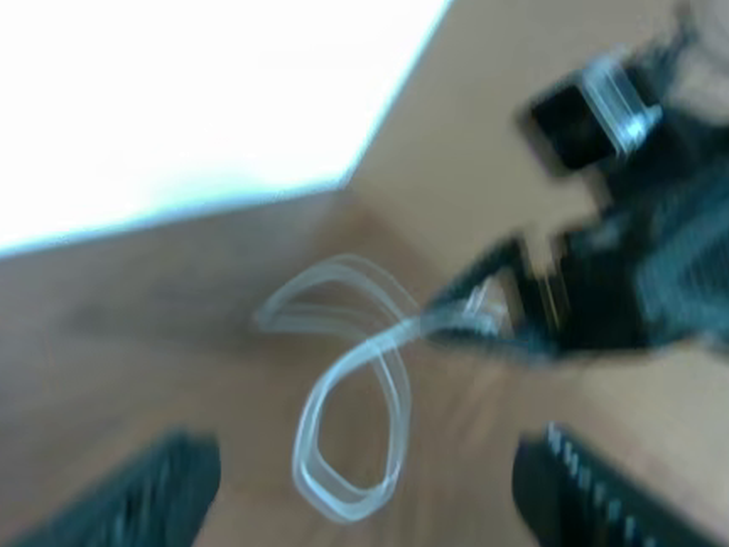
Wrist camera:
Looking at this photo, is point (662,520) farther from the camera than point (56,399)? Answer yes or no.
No

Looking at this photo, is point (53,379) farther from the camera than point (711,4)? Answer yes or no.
No

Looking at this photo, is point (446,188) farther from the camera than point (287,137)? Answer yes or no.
Yes

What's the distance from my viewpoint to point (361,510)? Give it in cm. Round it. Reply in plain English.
Point (361,510) lies at roughly 39 cm from the camera.

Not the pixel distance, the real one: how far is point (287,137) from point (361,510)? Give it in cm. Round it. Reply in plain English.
Measured point to point, point (287,137) and point (361,510) are 38 cm apart.

